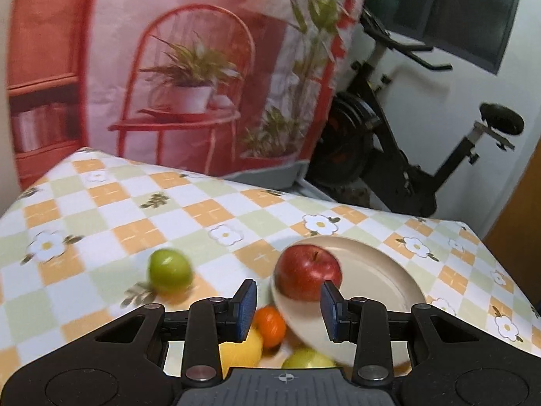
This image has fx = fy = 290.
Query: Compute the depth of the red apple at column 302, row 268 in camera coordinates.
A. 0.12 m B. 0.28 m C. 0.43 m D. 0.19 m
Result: B.
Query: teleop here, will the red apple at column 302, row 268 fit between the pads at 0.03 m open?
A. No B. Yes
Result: A.
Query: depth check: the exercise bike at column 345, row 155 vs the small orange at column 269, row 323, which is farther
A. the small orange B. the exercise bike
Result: B.
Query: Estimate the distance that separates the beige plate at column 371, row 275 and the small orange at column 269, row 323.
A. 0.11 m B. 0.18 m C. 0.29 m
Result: B.
